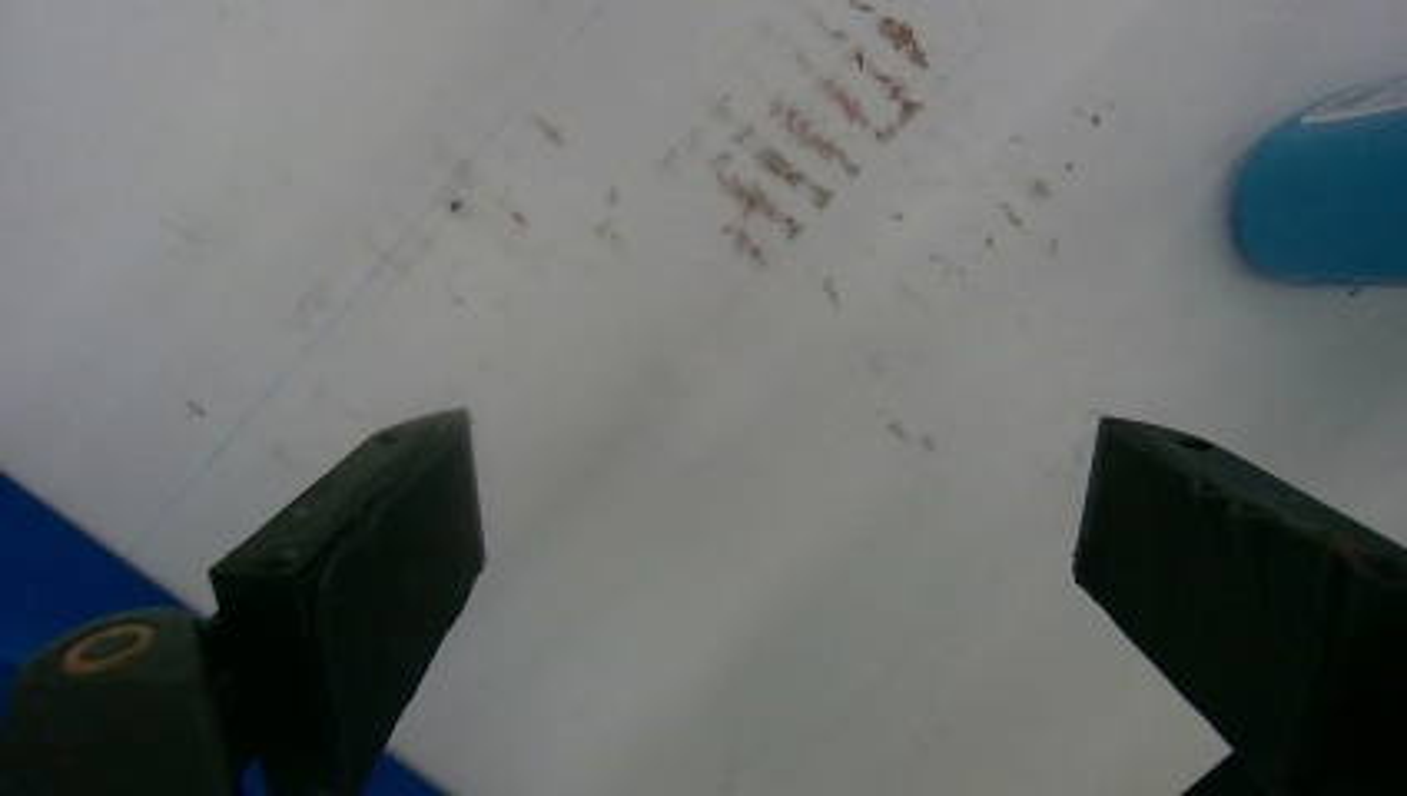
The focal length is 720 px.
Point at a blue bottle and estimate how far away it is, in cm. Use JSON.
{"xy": [1322, 184], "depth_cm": 16.7}
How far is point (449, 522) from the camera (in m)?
0.086
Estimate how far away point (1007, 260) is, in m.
0.199
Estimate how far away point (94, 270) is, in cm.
19.4
